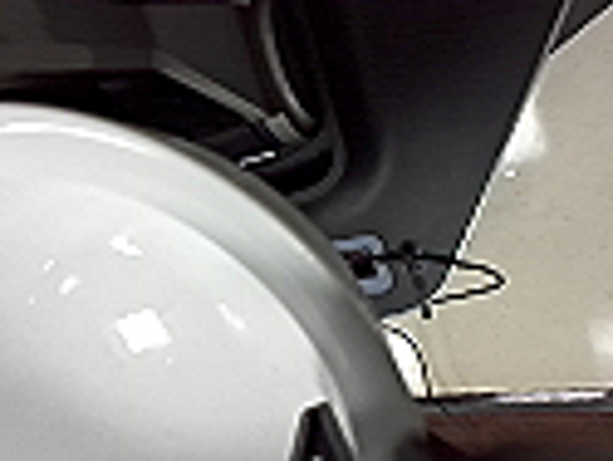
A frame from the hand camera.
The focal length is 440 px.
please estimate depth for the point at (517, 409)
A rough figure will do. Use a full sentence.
The distance between the lens and the point at (517, 409) is 0.78 m.
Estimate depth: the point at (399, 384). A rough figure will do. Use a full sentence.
From the lens, the point at (399, 384) is about 0.11 m away.
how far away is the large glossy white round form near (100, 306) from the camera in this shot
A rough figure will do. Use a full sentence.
The large glossy white round form near (100, 306) lies at roughly 0.15 m from the camera.
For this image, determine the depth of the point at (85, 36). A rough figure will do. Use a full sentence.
The distance between the lens and the point at (85, 36) is 0.16 m.
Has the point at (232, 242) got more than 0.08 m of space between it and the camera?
Yep
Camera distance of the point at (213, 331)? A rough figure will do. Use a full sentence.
The point at (213, 331) has a depth from the camera of 0.15 m.
